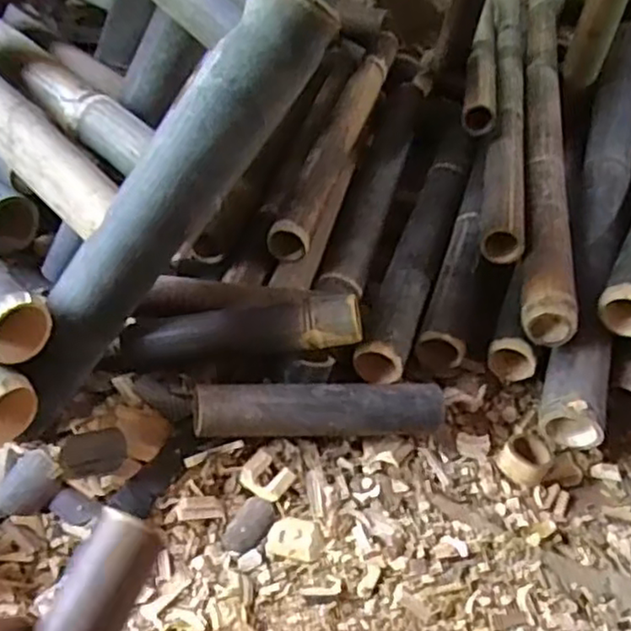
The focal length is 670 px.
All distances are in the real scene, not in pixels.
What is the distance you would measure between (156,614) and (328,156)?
2.055ft

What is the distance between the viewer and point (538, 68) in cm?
120.1

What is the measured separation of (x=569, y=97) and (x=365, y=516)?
0.864 metres

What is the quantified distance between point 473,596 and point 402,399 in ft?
0.674

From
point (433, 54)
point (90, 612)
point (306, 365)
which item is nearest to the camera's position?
point (90, 612)

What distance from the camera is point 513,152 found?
38.39 inches

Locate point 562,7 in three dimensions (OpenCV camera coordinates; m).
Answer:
(0.607, -0.758, 1.651)

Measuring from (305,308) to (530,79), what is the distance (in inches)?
28.76

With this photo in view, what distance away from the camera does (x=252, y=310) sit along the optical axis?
747 millimetres

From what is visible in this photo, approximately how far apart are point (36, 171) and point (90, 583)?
37.4 centimetres

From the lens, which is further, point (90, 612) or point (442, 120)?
point (442, 120)

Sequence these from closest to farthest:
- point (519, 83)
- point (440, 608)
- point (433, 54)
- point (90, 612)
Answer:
point (90, 612), point (440, 608), point (519, 83), point (433, 54)

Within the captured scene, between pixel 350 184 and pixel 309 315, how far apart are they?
36.6 centimetres

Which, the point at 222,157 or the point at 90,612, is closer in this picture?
the point at 90,612

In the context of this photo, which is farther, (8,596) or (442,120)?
(442,120)

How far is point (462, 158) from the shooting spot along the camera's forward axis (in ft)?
3.601

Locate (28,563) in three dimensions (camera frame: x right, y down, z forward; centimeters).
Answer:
(-26.0, 22.4, 60.8)

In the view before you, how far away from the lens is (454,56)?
125.9 cm

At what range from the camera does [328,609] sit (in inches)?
24.57

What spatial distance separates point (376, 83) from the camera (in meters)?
1.127

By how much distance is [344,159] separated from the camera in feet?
3.211

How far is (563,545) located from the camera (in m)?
0.698

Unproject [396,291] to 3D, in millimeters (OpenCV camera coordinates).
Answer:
(101, -30, 841)
